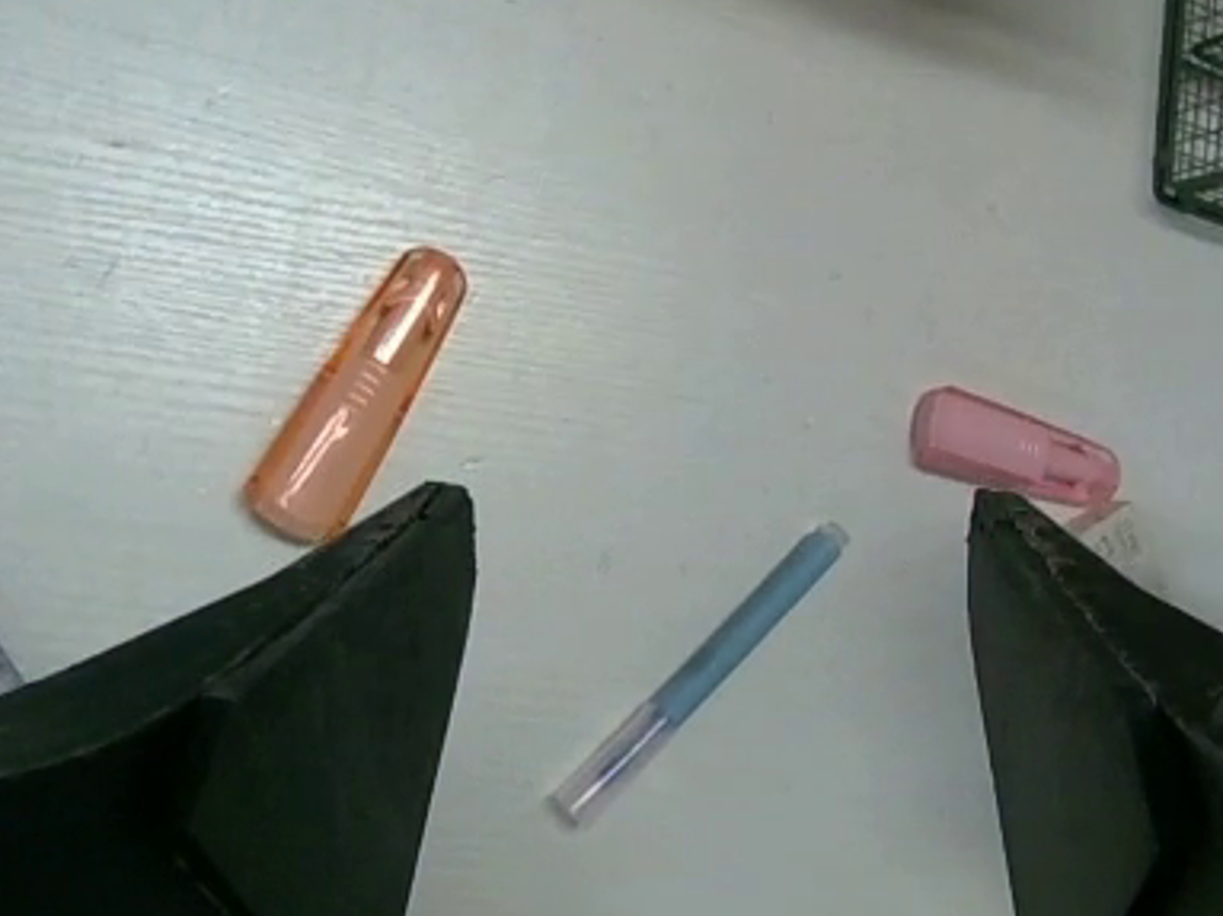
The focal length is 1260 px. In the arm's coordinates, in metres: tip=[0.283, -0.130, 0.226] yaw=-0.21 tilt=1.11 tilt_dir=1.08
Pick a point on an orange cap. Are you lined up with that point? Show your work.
Orange cap: pixel (314, 473)
Going straight down, the gripper lands at: (351, 538)
Error right in the image: about -0.013 m
Error up in the image: about 0.017 m
Image right, in the arm's axes = (cos(yaw), sin(yaw)) = (cos(-0.21), sin(-0.21)) = (0.978, -0.208)
Image up, in the arm's axes = (-sin(yaw), cos(yaw)) = (0.208, 0.978)
Move = error right * image right + error up * image up = -0.013 * (0.978, -0.208) + 0.017 * (0.208, 0.978) = (-0.009, 0.019) m
New position = tip + move = (0.283, -0.130) + (-0.009, 0.019) = (0.274, -0.111) m
Distance to move = sqrt((-0.009)^2 + 0.019^2) = 0.021 m
Lined up (within 0.02 m)? 0.021 >= 0.02, so no
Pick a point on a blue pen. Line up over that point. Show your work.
Blue pen: pixel (627, 751)
Going straight down, the gripper lands at: (351, 538)
Error right in the image: about 0.080 m
Error up in the image: about -0.060 m
Image right, in the arm's axes = (cos(yaw), sin(yaw)) = (cos(-0.21), sin(-0.21)) = (0.978, -0.208)
Image up, in the arm's axes = (-sin(yaw), cos(yaw)) = (0.208, 0.978)
Move = error right * image right + error up * image up = 0.080 * (0.978, -0.208) + (-0.060) * (0.208, 0.978) = (0.066, -0.075) m
New position = tip + move = (0.283, -0.130) + (0.066, -0.075) = (0.349, -0.205) m
Distance to move = sqrt(0.066^2 + (-0.075)^2) = 0.100 m
Already lined up (within 0.02 m)? 0.100 >= 0.02, so no
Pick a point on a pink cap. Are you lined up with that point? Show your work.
Pink cap: pixel (981, 442)
Going straight down, the gripper lands at: (351, 538)
Error right in the image: about 0.202 m
Error up in the image: about 0.035 m
Image right, in the arm's axes = (cos(yaw), sin(yaw)) = (cos(-0.21), sin(-0.21)) = (0.978, -0.208)
Image up, in the arm's axes = (-sin(yaw), cos(yaw)) = (0.208, 0.978)
Move = error right * image right + error up * image up = 0.202 * (0.978, -0.208) + 0.035 * (0.208, 0.978) = (0.205, -0.008) m
New position = tip + move = (0.283, -0.130) + (0.205, -0.008) = (0.488, -0.138) m
Distance to move = sqrt(0.205^2 + (-0.008)^2) = 0.205 m
Lined up (within 0.02 m)? 0.205 >= 0.02, so no
